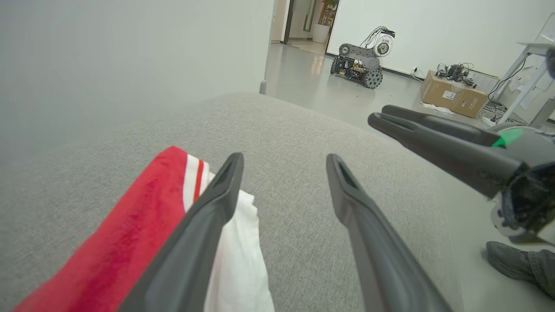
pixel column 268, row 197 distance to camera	23 cm
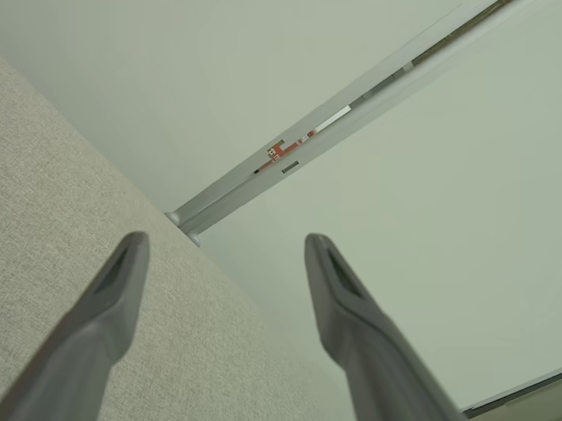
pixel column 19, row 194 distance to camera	25 cm
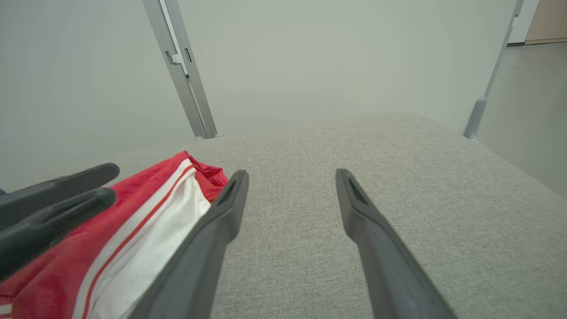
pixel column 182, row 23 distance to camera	55 cm
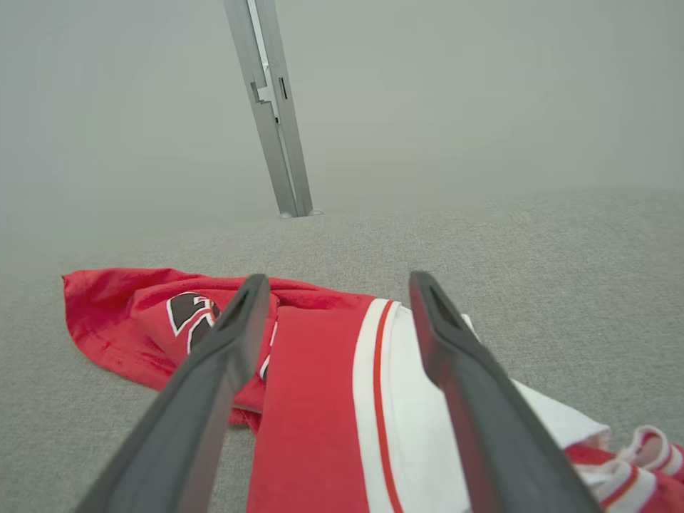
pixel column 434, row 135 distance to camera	66 cm
